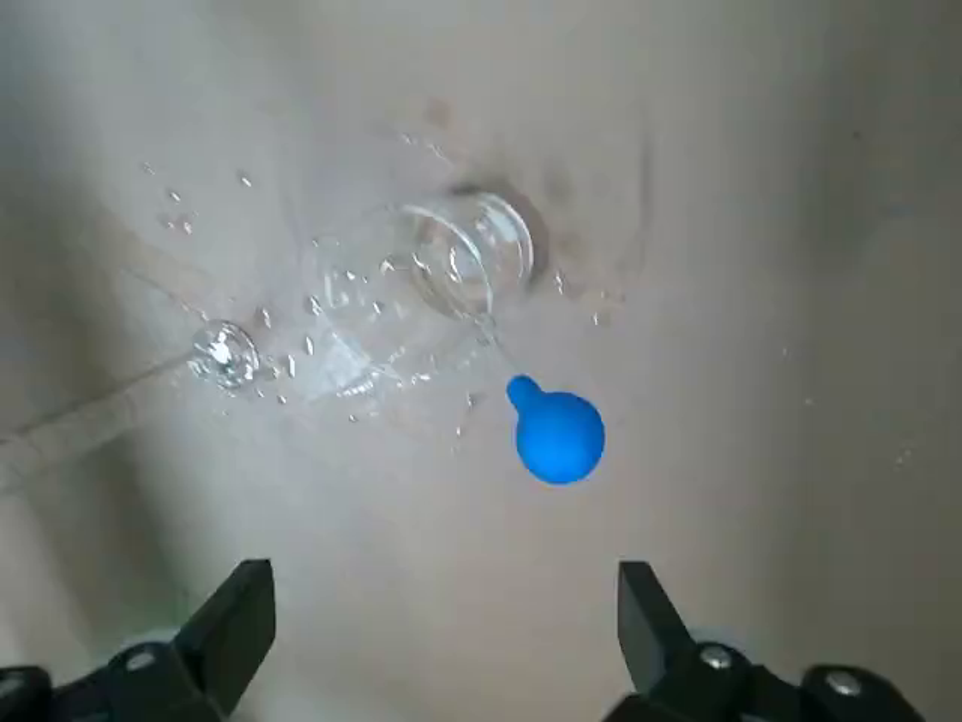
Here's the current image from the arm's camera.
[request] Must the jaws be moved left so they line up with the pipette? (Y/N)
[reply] N
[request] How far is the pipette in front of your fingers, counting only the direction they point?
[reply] ~5.5 centimetres
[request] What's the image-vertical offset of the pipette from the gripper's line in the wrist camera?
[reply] 2.2 centimetres up
